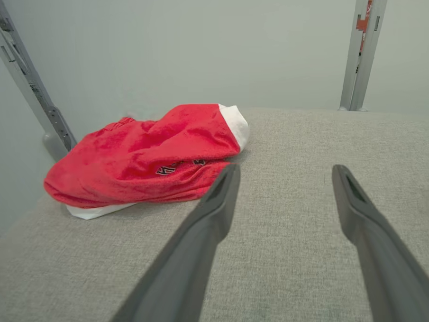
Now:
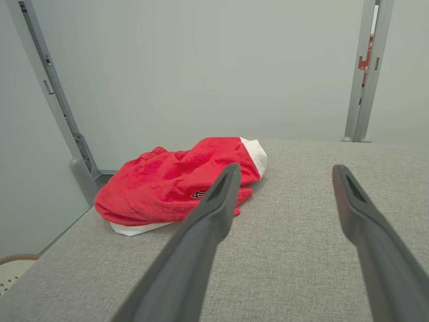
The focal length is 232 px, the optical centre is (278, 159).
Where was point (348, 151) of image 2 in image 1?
[343, 120]
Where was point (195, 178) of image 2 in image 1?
[160, 151]
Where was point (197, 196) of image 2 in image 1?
[165, 172]
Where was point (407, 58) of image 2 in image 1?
[411, 17]
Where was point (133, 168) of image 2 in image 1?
[93, 140]
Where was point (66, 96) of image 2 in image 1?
[34, 66]
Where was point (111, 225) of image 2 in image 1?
[67, 207]
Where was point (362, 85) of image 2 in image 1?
[360, 52]
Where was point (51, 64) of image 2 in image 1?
[14, 29]
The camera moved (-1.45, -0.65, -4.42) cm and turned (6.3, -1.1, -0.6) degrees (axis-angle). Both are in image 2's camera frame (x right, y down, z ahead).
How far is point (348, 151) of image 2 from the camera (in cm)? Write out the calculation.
In image 1: (343, 120)
Lens distortion: small
Corrected for the turn = (343, 120) rotated by (-6.3, 1.1, 0.6) degrees = (347, 146)
Shift in y = 146 - 151 = -5 px, too small to triangulate
Depth by eye ≈ 43.2 cm
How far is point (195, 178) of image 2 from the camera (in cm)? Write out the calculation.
In image 1: (160, 151)
Lens distortion: small
Corrected for the turn = (160, 151) rotated by (-6.3, 1.1, 0.6) degrees = (165, 175)
Shift in x = 165 - 195 = -30 px
Pixels from centre = 165 - 278 = -113 px
Depth = (focal length · move right - pixels from centre · move ahead) / shift = (232 · (-1.45) - (-113) · (-4.42)) / (-30) = (-336.4 - 499.46) / (-30) = -835.86 / (-30) = 27.9 cm
